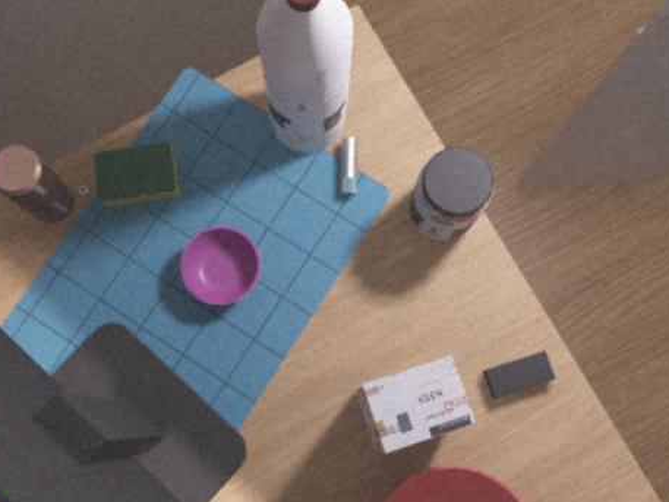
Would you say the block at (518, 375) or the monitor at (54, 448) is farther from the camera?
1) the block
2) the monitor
1

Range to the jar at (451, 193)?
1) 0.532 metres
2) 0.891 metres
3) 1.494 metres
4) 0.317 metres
2

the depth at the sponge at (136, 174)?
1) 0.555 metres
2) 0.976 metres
2

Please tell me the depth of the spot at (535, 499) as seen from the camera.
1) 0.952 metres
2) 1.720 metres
1

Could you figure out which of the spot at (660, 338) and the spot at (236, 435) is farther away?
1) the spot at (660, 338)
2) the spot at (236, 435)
1

